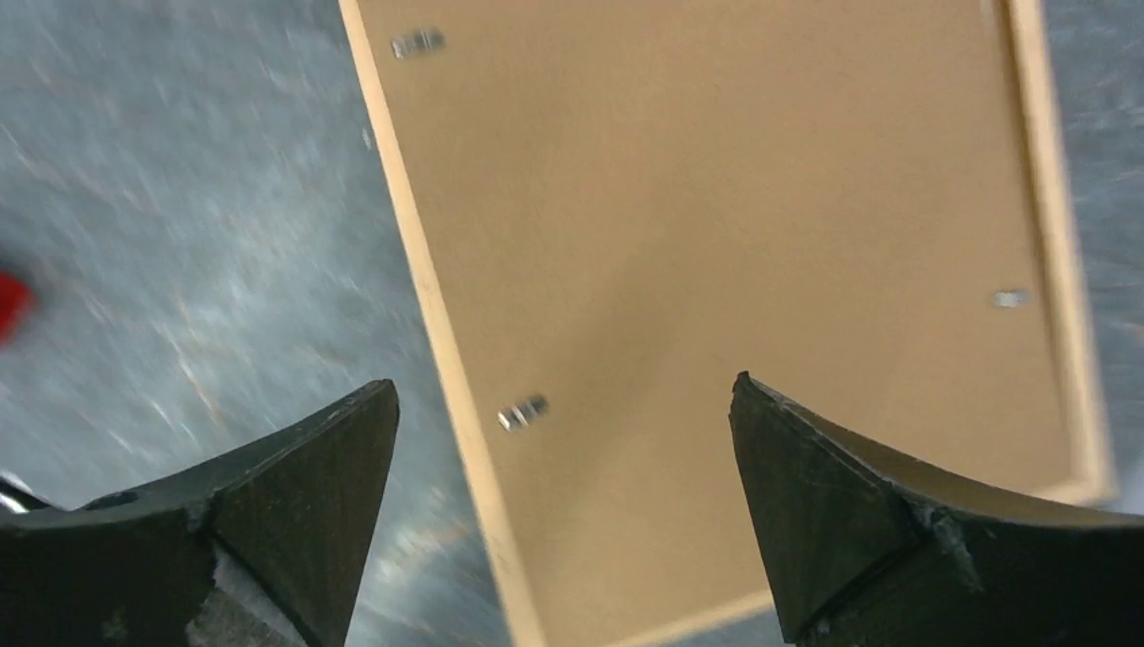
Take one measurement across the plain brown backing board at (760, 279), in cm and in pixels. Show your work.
Physical span ≈ 33.2 cm
Opposite edges: (429, 332), (1071, 231)
Apparent span = sqrt((1071 - 429)^2 + (332 - 231)^2) = 650 px
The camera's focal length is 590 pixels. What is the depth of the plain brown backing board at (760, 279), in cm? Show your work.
Depth = focal length * physical span / apparent span = 590 * 33.2 / 650 = 30.1 cm
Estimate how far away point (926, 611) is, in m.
0.068
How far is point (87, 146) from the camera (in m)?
0.261
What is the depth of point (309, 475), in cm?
9.7
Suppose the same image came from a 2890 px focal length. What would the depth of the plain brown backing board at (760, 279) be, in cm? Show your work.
Depth = focal length * physical span / apparent span = 2890 * 33.2 / 650 = 147.6 cm
